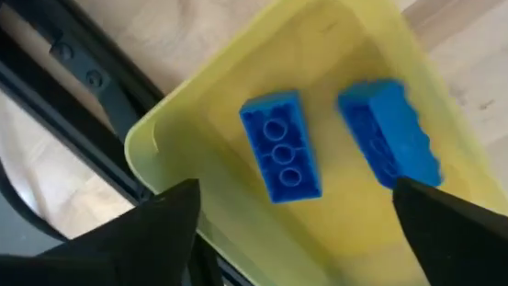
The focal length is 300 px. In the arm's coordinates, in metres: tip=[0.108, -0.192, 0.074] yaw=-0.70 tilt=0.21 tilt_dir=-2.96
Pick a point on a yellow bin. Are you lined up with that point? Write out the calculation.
Yellow bin: pixel (321, 251)
Going straight down, the gripper lands at: (300, 124)
Offset right in the image ≈ 0.021 m
Offset up in the image ≈ -0.126 m
Image right, in the arm's axes = (cos(yaw), sin(yaw)) = (cos(-0.70), sin(-0.70)) = (0.765, -0.644)
Image up, in the arm's axes = (-sin(yaw), cos(yaw)) = (0.644, 0.765)
Move = offset right × image right + offset up × image up = 0.021 × (0.765, -0.644) + (-0.126) × (0.644, 0.765) = (-0.065, -0.110) m
Target = tip + move = (0.108, -0.192) + (-0.065, -0.110) = (0.043, -0.302) m
Length of the move = √((-0.065)² + (-0.110)²) = 0.128 m
Lined up (within 0.02 m)? 0.128 ≥ 0.02, so no
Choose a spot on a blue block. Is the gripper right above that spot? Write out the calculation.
Blue block: pixel (271, 115)
Going straight down, the gripper lands at: (300, 124)
Offset right in the image ≈ -0.016 m
Offset up in the image ≈ 0.006 m
Image right, in the arm's axes = (cos(yaw), sin(yaw)) = (cos(-0.70), sin(-0.70)) = (0.765, -0.644)
Image up, in the arm's axes = (-sin(yaw), cos(yaw)) = (0.644, 0.765)
Move = offset right × image right + offset up × image up = -0.016 × (0.765, -0.644) + 0.006 × (0.644, 0.765) = (-0.008, 0.015) m
Target = tip + move = (0.108, -0.192) + (-0.008, 0.015) = (0.100, -0.177) m
Length of the move = √((-0.008)² + 0.015²) = 0.017 m
Lined up (within 0.02 m)? 0.017 < 0.02, so yes
